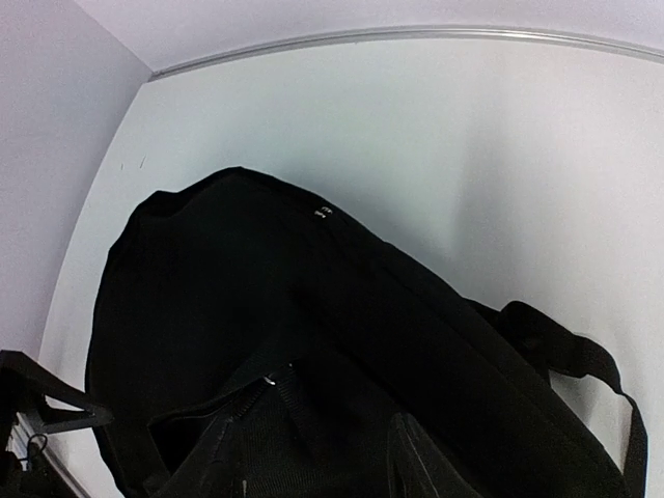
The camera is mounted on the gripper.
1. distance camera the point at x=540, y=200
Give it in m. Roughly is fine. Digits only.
0.27
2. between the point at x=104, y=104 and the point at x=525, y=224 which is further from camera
point at x=104, y=104
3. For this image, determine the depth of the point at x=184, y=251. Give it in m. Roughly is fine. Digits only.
0.26
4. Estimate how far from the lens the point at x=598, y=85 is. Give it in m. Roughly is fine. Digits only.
0.27
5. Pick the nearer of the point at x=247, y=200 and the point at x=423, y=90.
point at x=247, y=200
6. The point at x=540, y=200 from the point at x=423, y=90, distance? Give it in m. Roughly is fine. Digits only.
0.17
